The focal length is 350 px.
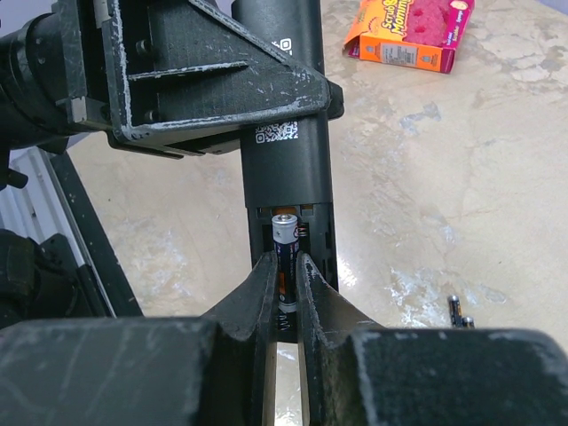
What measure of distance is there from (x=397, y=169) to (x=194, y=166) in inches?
11.06

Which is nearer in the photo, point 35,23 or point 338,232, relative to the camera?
point 35,23

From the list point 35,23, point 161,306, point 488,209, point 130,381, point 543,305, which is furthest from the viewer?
point 161,306

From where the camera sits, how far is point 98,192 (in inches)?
20.61

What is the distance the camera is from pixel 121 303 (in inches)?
17.58

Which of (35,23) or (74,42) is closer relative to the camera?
(74,42)

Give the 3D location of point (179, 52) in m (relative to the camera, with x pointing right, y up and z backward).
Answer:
(-0.046, 0.069, -0.145)

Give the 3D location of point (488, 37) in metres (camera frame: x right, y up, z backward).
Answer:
(0.284, 0.259, -0.495)

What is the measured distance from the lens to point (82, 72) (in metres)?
0.137

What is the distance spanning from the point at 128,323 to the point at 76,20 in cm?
15.2

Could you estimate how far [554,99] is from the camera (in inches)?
17.09

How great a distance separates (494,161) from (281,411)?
372 mm

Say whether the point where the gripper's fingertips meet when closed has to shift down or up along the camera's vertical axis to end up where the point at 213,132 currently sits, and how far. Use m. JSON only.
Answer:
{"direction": "up", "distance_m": 0.053}

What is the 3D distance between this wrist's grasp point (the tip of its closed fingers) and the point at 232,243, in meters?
0.302

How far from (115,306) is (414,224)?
1.271ft

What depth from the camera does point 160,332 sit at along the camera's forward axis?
0.034 metres

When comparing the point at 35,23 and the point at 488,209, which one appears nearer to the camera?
the point at 35,23

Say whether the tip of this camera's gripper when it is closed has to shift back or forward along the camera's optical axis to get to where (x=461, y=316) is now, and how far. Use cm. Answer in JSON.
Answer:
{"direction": "forward", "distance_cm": 20.3}

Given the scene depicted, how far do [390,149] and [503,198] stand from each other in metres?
0.144

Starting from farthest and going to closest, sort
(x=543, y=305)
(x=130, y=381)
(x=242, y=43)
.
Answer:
(x=543, y=305) → (x=242, y=43) → (x=130, y=381)

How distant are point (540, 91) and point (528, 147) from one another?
8.9 centimetres

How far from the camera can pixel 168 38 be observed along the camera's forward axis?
14.6cm

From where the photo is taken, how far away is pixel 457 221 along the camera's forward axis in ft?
1.299

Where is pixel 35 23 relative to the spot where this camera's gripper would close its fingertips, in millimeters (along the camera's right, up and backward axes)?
(-119, 110, -14)

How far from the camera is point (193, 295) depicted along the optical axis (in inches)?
16.72

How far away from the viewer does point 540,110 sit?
1.416 feet

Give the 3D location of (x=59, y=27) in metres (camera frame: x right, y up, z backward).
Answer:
(-0.103, 0.085, -0.153)
